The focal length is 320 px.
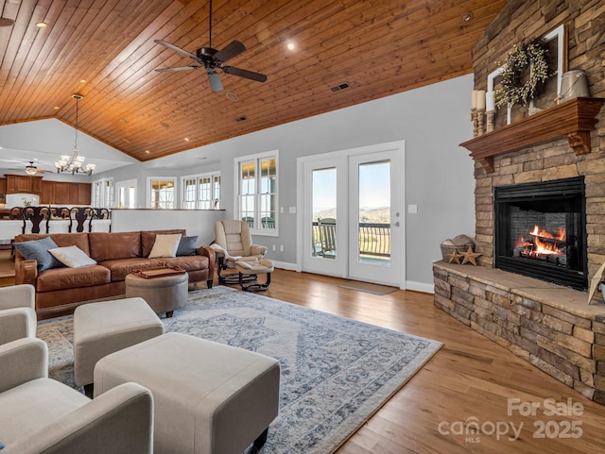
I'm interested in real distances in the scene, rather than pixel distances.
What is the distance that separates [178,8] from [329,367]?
14.5 feet

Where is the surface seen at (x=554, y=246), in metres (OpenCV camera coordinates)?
(2.28, 0.18, 2.94)

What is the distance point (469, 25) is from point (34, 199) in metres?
14.1

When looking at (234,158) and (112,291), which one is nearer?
(112,291)

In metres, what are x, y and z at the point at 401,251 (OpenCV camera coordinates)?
(1.46, 0.36, 4.79)

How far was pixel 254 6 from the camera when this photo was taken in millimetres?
3820

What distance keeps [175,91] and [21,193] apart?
928 centimetres

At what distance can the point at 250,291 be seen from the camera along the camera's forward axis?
466cm

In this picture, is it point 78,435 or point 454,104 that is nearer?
point 78,435

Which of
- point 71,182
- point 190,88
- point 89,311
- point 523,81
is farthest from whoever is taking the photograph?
point 71,182

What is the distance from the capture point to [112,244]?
4480 millimetres

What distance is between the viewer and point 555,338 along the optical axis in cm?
227

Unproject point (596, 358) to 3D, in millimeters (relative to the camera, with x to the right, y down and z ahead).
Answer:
(1798, 802, 1984)

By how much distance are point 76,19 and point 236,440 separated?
5054 mm

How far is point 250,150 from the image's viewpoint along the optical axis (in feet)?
23.6

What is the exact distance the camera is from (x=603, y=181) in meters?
2.37

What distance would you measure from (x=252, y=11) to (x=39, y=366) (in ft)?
13.4

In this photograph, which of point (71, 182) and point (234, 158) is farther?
point (71, 182)

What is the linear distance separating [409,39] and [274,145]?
3.40 metres

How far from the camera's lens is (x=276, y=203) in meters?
6.75

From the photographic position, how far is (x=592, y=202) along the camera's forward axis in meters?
2.45

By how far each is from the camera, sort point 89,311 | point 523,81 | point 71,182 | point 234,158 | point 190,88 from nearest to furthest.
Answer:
point 89,311 < point 523,81 < point 190,88 < point 234,158 < point 71,182

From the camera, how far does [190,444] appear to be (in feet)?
4.19
